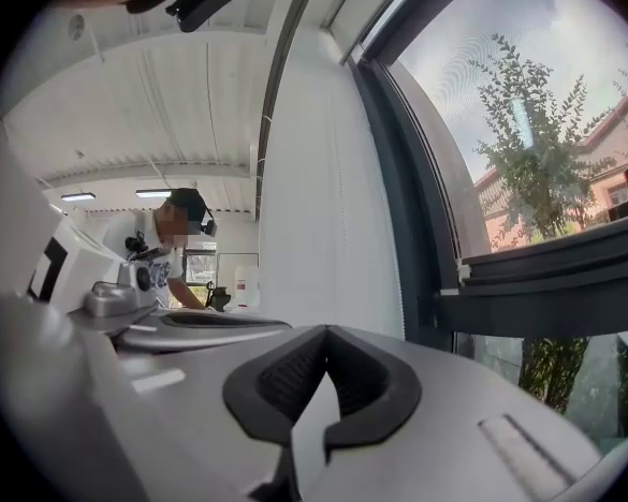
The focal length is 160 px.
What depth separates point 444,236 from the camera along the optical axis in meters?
0.22

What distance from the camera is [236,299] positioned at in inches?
62.05

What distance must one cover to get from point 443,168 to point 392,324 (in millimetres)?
310

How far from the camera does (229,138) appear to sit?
1.72 metres

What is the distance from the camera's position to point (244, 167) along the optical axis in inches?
90.13

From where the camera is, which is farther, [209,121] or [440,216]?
[209,121]

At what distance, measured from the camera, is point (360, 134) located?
0.31m

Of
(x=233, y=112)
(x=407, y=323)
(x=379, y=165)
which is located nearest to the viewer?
(x=407, y=323)

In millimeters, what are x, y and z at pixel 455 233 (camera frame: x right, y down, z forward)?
(235, -29, 212)

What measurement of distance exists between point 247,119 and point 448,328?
2.31 m

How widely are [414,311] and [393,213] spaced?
186 millimetres

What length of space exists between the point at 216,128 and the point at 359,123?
2121 mm

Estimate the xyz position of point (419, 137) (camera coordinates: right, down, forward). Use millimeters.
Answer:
(214, -237, 253)

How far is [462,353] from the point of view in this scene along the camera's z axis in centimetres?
24.5

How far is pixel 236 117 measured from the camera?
1435 mm

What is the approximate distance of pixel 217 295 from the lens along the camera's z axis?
249.4 centimetres

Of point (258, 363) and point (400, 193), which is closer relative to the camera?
point (258, 363)

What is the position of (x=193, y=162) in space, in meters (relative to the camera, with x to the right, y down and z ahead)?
(-1.879, -1.345, 2.021)

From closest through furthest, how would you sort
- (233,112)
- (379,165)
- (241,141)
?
1. (379,165)
2. (233,112)
3. (241,141)

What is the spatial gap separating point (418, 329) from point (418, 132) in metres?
0.40

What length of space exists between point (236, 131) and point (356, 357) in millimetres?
2389

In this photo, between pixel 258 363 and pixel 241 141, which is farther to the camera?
pixel 241 141

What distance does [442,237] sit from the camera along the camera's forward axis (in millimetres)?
225
